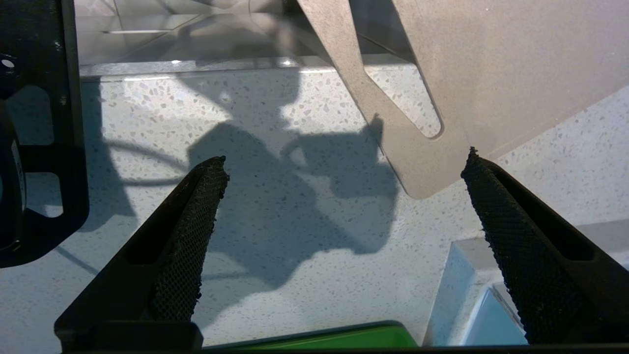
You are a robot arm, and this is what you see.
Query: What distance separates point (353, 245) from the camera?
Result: 29.0 centimeters
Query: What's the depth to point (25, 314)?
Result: 27.1 centimeters
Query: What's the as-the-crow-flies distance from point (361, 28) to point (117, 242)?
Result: 24.1 centimeters
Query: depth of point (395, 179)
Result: 26.0 centimeters
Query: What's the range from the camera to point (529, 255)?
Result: 8.3 centimeters
